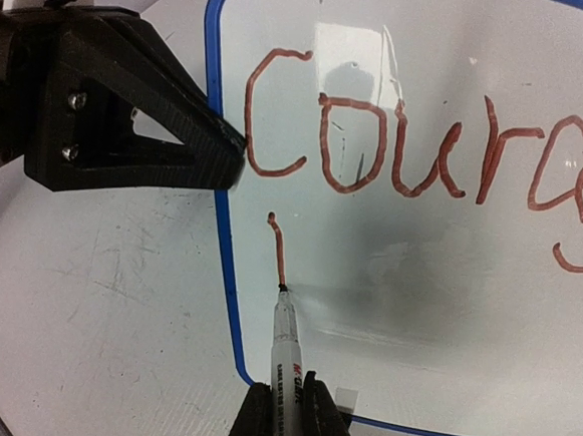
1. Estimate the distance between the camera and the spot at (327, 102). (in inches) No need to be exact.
about 4 inches
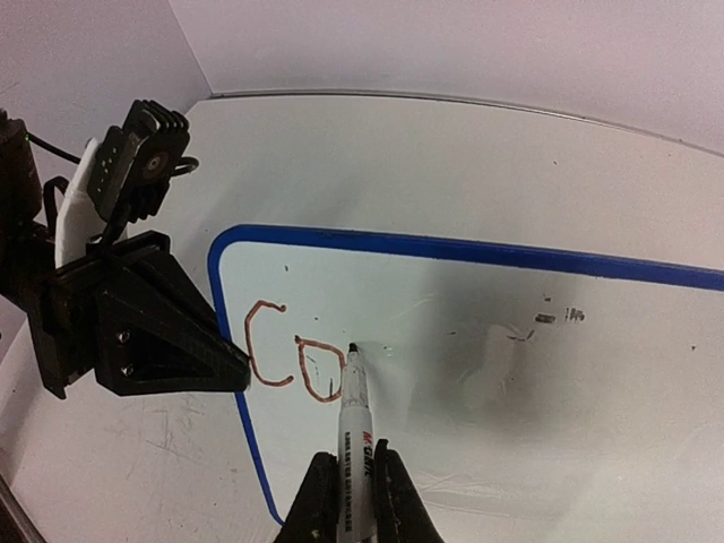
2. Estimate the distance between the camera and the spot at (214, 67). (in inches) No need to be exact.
about 27 inches
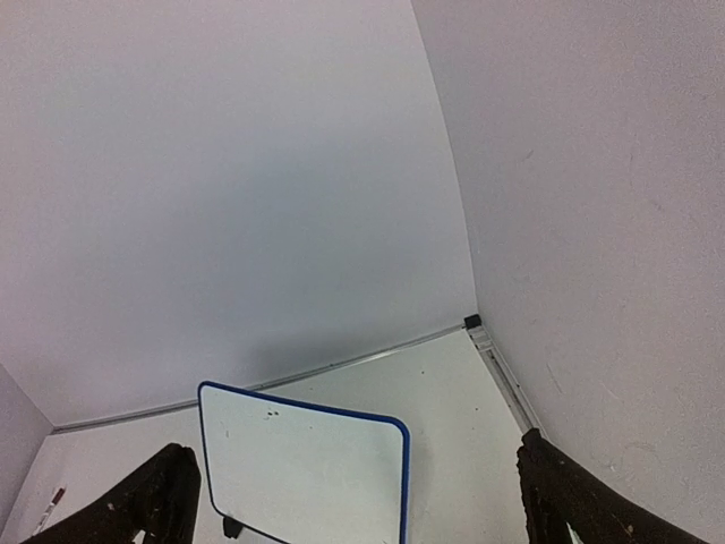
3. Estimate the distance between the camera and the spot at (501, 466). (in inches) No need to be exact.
about 18 inches
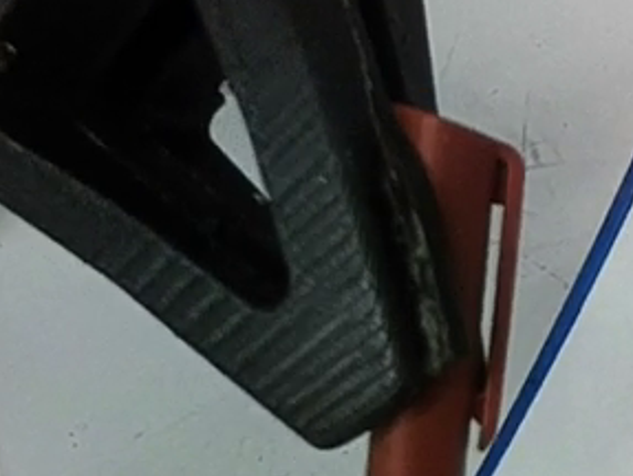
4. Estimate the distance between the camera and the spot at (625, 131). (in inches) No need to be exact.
about 16 inches
